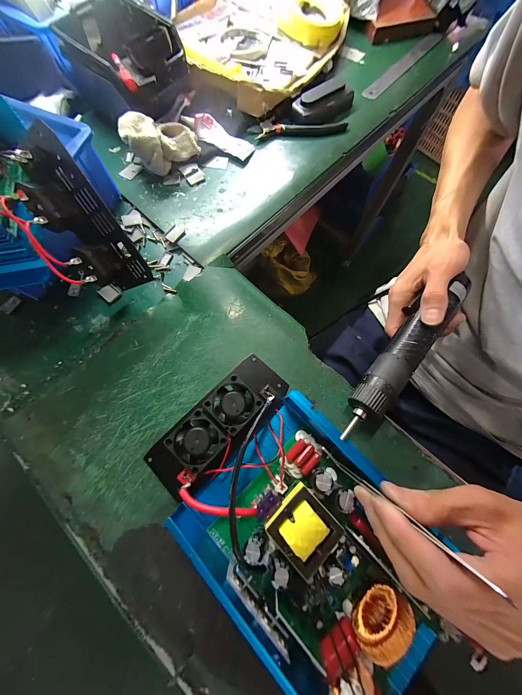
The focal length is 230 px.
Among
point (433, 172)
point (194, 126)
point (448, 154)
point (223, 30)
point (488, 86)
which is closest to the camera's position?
point (488, 86)

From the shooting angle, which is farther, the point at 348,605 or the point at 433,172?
the point at 433,172

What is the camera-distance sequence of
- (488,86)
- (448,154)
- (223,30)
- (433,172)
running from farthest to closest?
1. (433,172)
2. (223,30)
3. (448,154)
4. (488,86)

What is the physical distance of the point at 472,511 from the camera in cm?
14.9

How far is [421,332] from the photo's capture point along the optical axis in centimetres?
23.5

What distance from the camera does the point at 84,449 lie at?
0.23 metres

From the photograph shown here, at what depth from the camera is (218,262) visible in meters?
0.30

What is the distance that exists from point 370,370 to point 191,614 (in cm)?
26.2

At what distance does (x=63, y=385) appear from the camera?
0.817 ft

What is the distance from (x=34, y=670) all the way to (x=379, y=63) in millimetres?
984

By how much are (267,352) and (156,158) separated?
0.983ft

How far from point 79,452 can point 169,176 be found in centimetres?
36.8

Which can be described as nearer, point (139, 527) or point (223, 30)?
point (139, 527)

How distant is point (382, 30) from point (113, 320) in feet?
2.23

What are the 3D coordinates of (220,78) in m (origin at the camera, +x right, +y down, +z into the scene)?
(-0.058, -0.385, 0.331)

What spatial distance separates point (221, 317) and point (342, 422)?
0.584 feet

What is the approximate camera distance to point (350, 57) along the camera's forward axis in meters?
0.42

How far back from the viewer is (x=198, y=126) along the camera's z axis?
0.35 metres

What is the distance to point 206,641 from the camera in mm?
189

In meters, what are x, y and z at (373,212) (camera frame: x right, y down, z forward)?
(0.464, -0.558, 0.965)

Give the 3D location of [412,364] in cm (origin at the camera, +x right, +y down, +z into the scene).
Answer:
(14.5, 1.6, 22.5)

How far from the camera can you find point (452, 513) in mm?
150

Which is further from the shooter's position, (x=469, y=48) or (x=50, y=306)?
(x=469, y=48)
